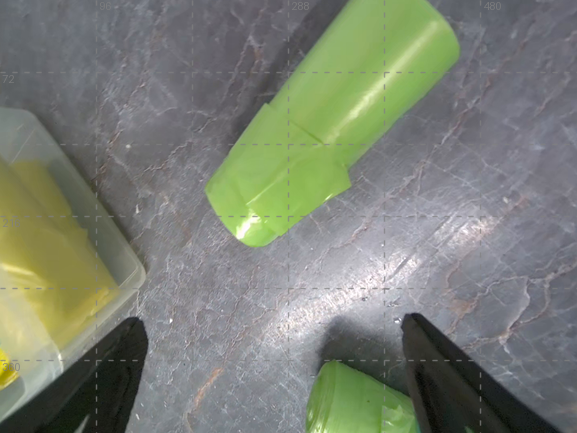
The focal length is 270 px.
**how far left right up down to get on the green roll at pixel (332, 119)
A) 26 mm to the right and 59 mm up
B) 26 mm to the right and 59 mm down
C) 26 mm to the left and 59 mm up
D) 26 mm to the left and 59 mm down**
A) 26 mm to the right and 59 mm up

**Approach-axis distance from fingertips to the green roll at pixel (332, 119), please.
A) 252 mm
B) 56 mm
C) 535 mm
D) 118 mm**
B) 56 mm

